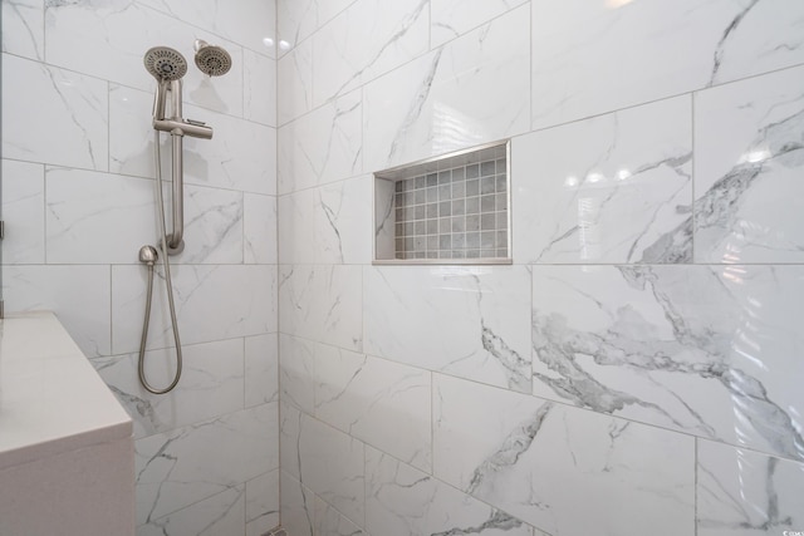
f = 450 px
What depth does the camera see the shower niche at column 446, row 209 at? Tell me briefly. Around 1.30 m.
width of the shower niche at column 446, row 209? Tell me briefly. My estimate is 0.41 m.
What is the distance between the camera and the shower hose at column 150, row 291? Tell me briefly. The depth is 1.43 m.
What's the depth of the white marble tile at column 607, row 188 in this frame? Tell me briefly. Looks like 0.92 m.
